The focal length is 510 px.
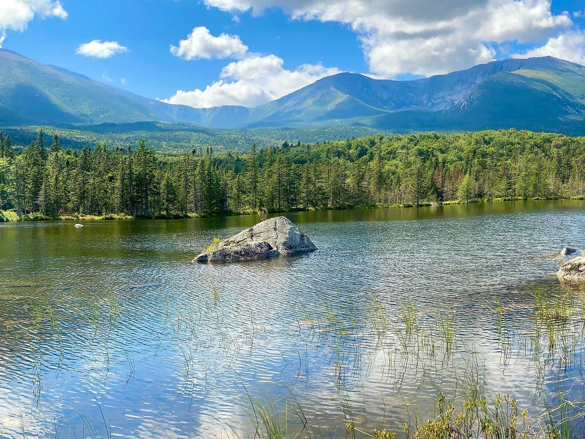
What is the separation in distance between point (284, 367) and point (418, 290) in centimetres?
1371

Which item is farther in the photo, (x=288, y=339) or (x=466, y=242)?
(x=466, y=242)

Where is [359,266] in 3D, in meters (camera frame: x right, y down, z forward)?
(4.59, 3.25, 36.24)

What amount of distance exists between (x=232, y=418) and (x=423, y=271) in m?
23.8

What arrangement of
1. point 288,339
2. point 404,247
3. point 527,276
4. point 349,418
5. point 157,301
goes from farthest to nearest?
point 404,247 → point 527,276 → point 157,301 → point 288,339 → point 349,418

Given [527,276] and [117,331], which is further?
[527,276]

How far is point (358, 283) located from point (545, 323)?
10.9 m

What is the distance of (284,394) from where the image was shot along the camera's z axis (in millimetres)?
13219

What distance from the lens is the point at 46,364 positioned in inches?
607

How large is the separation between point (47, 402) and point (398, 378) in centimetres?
929

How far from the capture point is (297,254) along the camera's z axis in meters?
43.9

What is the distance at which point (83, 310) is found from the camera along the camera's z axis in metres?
22.8

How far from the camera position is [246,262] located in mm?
39272

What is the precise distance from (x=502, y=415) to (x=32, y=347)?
47.8ft

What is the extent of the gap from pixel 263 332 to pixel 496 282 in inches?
615

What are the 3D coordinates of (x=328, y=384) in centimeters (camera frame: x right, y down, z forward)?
(94, 442, 1394)

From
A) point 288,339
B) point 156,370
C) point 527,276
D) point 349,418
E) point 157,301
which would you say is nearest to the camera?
point 349,418

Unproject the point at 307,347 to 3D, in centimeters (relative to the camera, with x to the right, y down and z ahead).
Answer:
(48, 430, 1746)

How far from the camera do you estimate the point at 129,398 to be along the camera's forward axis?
42.3ft

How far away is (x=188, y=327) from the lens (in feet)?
65.8

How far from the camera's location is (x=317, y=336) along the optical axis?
61.2 feet

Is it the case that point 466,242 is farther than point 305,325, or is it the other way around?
point 466,242

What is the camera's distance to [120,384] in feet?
45.4
